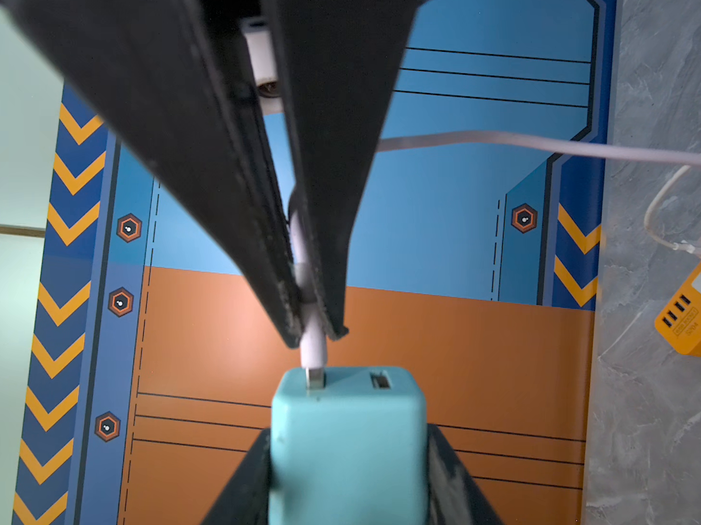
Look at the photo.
how far between point 185,385 and the teal USB charger cube at 350,465
A rough figure will do. Spell it out.
Answer:
fifty-six centimetres
What's the depth of point 579,125 in this frame? A rough figure will do. Spell it out.
Answer:
fifty-four centimetres
How much more distant than the teal USB charger cube at 350,465 is point 185,385? A rough figure will do. Spell it out.
Answer:
forty-seven centimetres
Quick one: depth of point 525,426? A rough figure will do. Spell it out.
Answer:
fifty-four centimetres
Tell me the distance between the camera and point 54,398. A rough figure will do. Spell it out.
Answer:
fifty-five centimetres
What distance separates point 664,106 from the camera? A rough figure will do. Spell it out.
Answer:
forty-two centimetres
